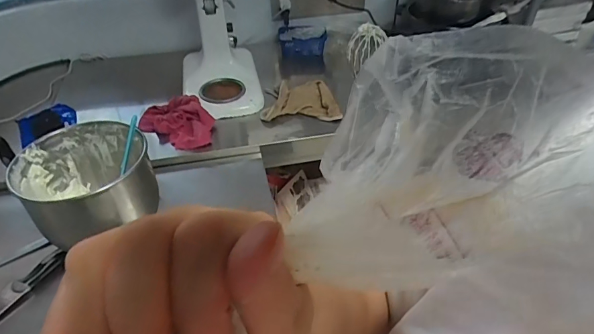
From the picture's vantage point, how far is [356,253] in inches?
6.07

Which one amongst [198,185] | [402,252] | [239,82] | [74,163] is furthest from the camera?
[239,82]

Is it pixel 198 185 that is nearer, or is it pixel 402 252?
pixel 402 252

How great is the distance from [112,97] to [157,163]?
0.60 m

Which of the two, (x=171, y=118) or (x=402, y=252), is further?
(x=171, y=118)

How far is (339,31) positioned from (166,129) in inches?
30.83

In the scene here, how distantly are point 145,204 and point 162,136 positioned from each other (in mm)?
368

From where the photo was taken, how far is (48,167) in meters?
0.80

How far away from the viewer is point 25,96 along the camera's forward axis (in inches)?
48.27

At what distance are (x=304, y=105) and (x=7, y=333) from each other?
88.6cm

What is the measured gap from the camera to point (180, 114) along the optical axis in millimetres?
1159

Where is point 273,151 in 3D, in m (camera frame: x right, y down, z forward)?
(-0.065, -0.041, 1.130)

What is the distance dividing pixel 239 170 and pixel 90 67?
776 mm

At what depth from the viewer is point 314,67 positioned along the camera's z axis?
1.81 metres

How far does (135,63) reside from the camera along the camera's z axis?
1412 millimetres

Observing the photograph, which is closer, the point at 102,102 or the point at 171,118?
the point at 171,118

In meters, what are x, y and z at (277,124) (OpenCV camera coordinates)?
(-0.058, -0.126, 1.222)

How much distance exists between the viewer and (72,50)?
56.16 inches

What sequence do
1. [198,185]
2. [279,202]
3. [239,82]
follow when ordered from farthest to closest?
[279,202] > [239,82] > [198,185]

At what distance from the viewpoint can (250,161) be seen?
1.11m

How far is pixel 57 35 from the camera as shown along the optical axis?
1.37m

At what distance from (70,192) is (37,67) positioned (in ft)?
2.20

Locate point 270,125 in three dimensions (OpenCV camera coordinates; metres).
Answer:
(-0.078, -0.124, 1.221)
